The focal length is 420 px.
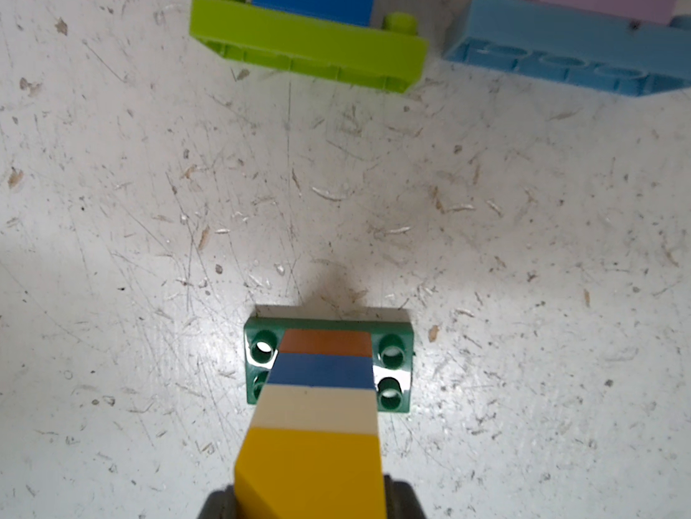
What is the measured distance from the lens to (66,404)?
0.17 metres

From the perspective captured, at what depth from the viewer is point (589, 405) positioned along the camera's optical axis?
17.1cm

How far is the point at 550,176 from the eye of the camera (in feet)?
0.50

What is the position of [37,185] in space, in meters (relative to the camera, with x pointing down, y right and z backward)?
(-0.026, -0.115, -0.146)

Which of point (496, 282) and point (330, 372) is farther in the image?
point (496, 282)

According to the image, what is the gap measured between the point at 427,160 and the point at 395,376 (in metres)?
0.07

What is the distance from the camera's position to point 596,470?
17.7 centimetres

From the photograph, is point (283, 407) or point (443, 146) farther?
point (443, 146)

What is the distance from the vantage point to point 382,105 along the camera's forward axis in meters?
0.14

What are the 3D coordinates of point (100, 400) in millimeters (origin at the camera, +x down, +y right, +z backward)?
(56, -104, -165)

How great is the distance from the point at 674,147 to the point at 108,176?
0.20m

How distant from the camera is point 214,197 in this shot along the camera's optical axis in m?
0.15

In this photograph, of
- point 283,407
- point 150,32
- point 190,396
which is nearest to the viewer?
point 283,407

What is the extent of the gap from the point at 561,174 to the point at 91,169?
0.17 metres

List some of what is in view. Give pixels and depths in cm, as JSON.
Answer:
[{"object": "light blue plate", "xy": [586, 57], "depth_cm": 11.5}, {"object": "lime plate", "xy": [304, 44], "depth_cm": 11.1}]

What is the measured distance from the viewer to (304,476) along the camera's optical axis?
81mm

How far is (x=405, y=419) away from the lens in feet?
0.56

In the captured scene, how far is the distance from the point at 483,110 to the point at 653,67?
0.145 ft
